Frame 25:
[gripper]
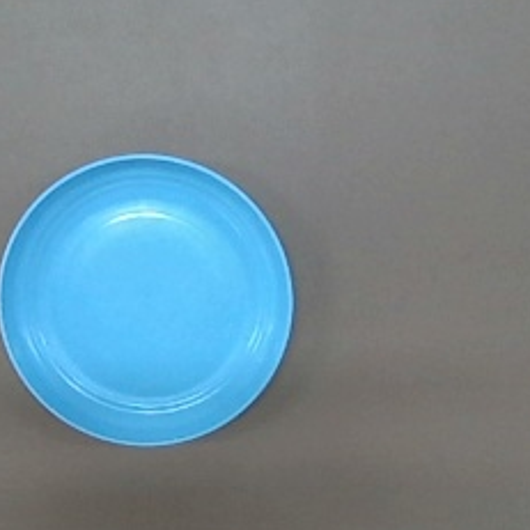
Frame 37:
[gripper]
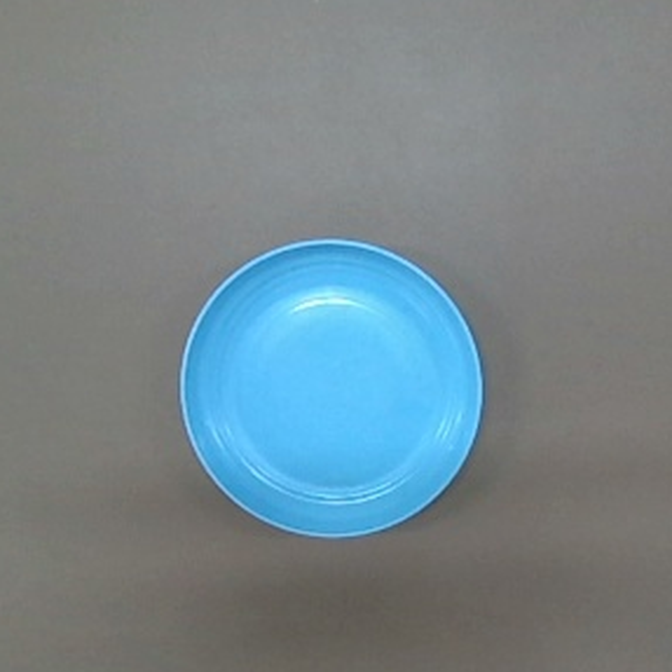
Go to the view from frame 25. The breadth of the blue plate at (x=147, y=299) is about 0.198 meters.
